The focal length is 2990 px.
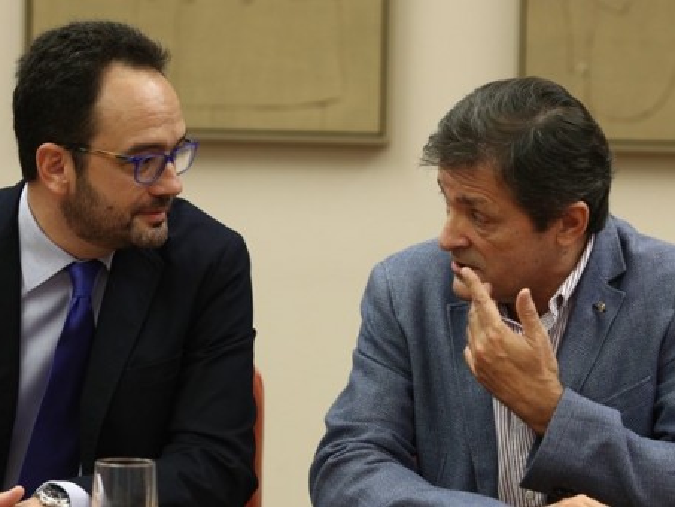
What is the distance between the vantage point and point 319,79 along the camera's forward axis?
761 centimetres

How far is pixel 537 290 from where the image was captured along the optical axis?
5.40 metres

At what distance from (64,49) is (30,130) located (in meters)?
0.23

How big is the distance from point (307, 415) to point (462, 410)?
2562 mm

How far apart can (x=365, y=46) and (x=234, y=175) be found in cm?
51

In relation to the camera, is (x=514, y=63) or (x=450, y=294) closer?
(x=450, y=294)

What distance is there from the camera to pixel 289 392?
791 centimetres

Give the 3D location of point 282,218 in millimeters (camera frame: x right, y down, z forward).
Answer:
(-144, -91, 7797)

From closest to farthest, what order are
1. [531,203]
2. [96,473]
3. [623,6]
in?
[96,473] < [531,203] < [623,6]

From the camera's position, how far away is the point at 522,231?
5.21 meters

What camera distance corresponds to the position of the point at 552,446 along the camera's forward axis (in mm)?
4909

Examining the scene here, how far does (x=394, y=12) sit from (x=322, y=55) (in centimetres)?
22

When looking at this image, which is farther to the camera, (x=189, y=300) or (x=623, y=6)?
(x=623, y=6)

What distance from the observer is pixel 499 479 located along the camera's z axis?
17.5ft

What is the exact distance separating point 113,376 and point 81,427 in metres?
0.11

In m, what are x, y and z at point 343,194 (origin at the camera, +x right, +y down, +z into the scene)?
(0.02, -0.15, 7.75)

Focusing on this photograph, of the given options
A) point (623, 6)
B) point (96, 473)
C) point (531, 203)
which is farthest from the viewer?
point (623, 6)

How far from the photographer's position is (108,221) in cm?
550

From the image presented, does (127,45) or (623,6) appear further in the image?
(623,6)

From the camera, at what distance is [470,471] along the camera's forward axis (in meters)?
5.35

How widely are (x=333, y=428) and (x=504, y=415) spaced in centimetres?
31

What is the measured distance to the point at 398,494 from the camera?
16.3 ft

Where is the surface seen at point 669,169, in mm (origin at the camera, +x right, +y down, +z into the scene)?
(842, -213, 7584)
